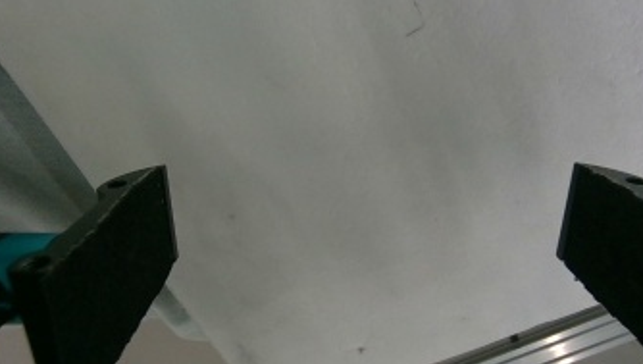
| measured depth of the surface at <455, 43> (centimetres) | 12 |
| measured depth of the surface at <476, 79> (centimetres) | 13 |
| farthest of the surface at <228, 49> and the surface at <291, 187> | surface at <291, 187> |
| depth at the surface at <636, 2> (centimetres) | 12 |
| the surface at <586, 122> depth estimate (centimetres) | 14 |
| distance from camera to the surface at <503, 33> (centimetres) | 12 |
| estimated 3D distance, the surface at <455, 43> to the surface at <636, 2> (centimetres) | 5 |
